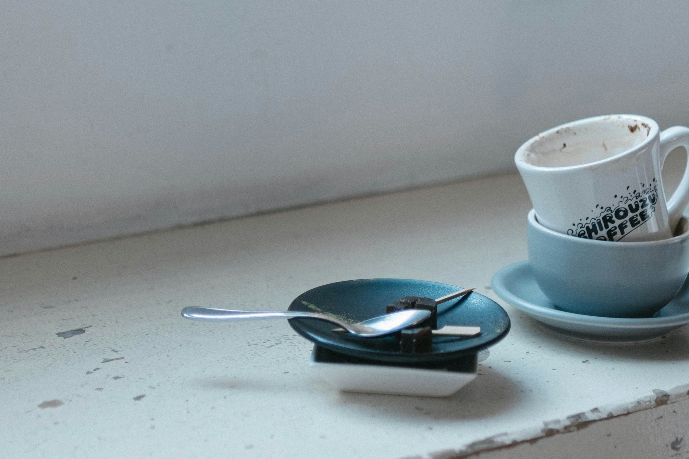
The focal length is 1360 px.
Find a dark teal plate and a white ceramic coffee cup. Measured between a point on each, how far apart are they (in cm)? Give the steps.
Dark teal plate: pixel (390, 346), depth ≈ 81.1 cm
White ceramic coffee cup: pixel (609, 177), depth ≈ 85.5 cm
Gap across the image ≈ 16.8 cm
Depth gap = 85.5 - 81.1 = 4.4 cm
Distance = √(gap across the image² + depth gap²) = √(16.8² + 4.4²) = 17.4 cm
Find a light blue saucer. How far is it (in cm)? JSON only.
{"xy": [599, 327], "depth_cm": 85.6}
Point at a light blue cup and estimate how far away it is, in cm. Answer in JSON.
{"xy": [614, 269], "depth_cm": 85.7}
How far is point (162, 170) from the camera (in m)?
1.154
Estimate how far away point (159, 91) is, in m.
1.139
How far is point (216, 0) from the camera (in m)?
1.146
